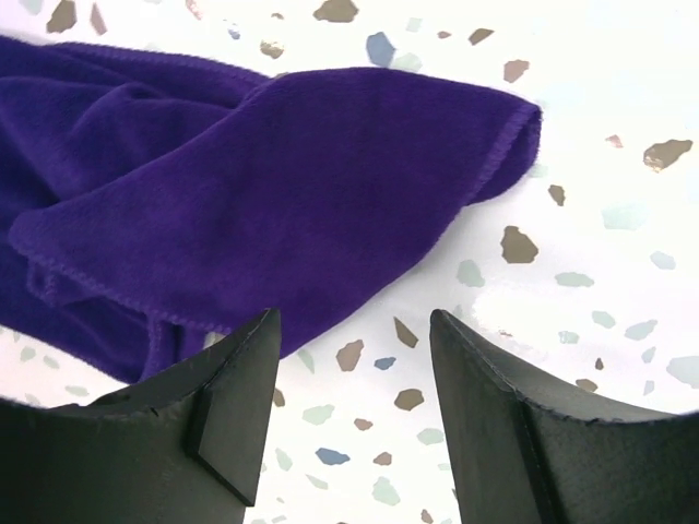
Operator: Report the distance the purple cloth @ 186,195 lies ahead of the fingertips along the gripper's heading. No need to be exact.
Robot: Roughly 4 cm.
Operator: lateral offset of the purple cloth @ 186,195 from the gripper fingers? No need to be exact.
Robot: Approximately 6 cm to the left.
